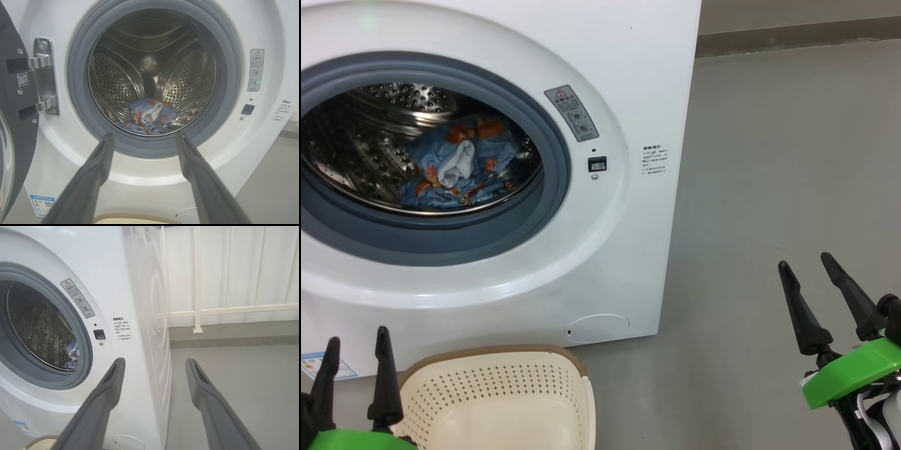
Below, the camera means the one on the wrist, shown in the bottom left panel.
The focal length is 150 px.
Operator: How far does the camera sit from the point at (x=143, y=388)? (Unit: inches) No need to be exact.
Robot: about 14 in
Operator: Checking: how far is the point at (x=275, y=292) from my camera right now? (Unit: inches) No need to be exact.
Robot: about 38 in
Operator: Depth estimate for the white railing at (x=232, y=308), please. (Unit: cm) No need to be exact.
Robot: about 100 cm
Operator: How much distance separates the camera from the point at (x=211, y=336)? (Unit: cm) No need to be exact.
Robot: about 106 cm
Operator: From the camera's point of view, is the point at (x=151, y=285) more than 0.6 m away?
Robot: no
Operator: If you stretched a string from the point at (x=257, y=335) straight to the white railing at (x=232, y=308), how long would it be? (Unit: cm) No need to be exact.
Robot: about 24 cm
